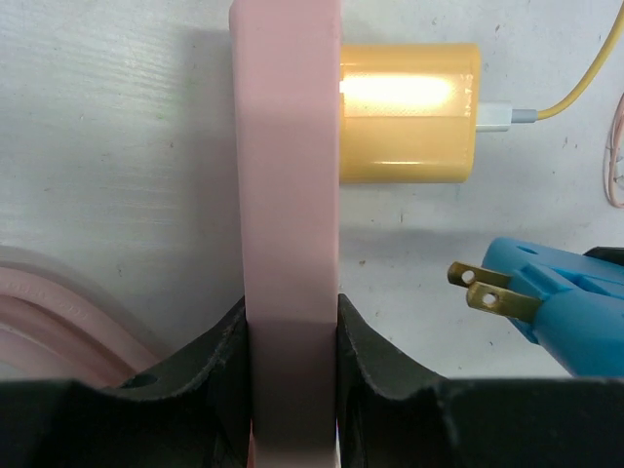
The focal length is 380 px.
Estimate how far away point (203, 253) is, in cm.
13.7
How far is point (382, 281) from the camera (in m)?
0.19
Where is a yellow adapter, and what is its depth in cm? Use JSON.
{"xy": [409, 111], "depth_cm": 12.0}
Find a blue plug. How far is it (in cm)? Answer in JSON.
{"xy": [570, 303], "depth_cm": 10.6}
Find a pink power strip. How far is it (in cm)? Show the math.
Pixel: (288, 175)
Edge pixels: (241, 234), (337, 234)
Apparent size = 337 − 241 = 96 px
Physical size ≈ 2.6 cm
Distance = focal length × physical size ÷ apparent size = 380 × 2.6 ÷ 96 = 10.3 cm
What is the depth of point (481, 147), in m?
0.20
